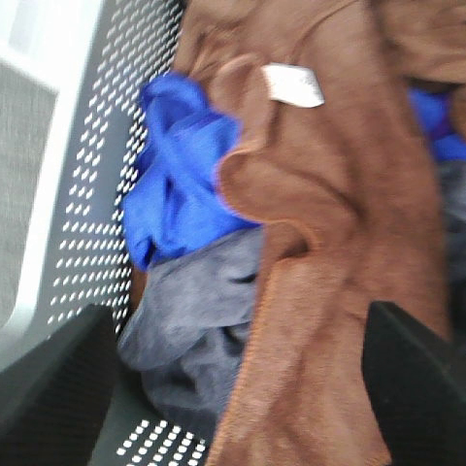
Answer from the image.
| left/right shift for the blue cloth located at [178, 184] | Left: 0.04 m |
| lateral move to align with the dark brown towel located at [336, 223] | Right: 0.05 m |
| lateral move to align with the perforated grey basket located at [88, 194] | Left: 0.09 m |
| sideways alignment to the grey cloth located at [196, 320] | Left: 0.02 m |
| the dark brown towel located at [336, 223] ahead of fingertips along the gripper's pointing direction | 0.14 m |
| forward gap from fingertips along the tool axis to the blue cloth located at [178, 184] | 0.20 m |
